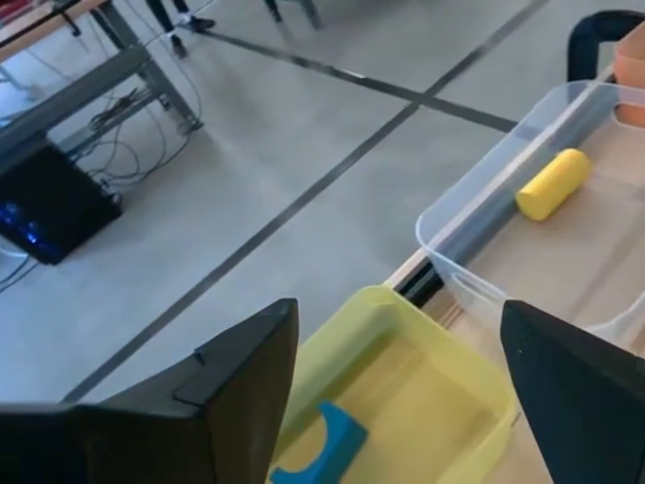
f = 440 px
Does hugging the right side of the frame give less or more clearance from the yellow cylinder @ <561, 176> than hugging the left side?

Less.

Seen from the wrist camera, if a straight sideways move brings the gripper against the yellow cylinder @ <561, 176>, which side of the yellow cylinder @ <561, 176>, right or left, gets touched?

Left.

